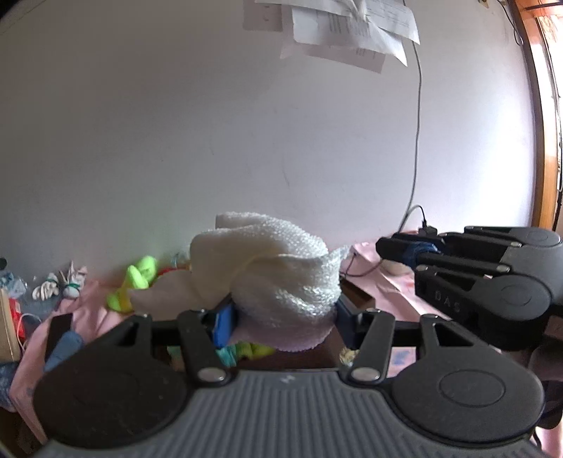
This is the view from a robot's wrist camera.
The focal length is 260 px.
When you look at this photo, can you tell me which of the two, the green plush near (137, 278) or the spot at pixel (418, 161), is positioned farther away from the camera that took it? Answer: the spot at pixel (418, 161)
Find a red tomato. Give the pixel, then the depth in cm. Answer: no red tomato in this image
Along the viewing direction, how far away is the spot at pixel (372, 203)? (Unit: cm) Answer: 78.0 centimeters
Point to a white fluffy towel, then give the depth in cm. Answer: (278, 268), 11.5 centimeters
